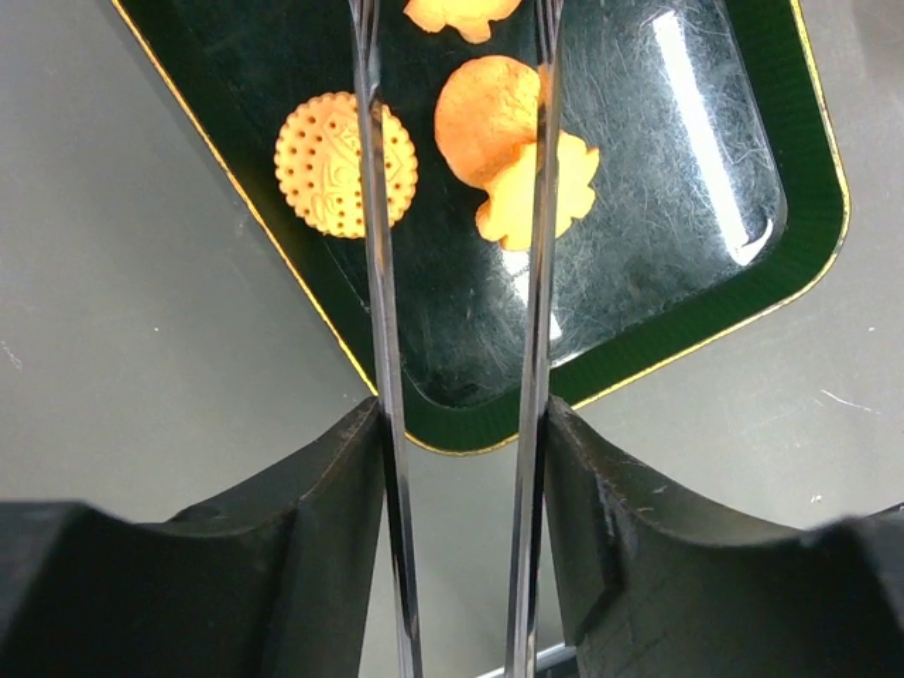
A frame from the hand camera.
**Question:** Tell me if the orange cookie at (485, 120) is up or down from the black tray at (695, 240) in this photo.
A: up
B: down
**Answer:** A: up

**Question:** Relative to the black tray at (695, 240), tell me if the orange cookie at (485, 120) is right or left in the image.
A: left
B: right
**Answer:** A: left

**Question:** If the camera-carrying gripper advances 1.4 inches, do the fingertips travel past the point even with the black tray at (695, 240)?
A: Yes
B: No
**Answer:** B: No

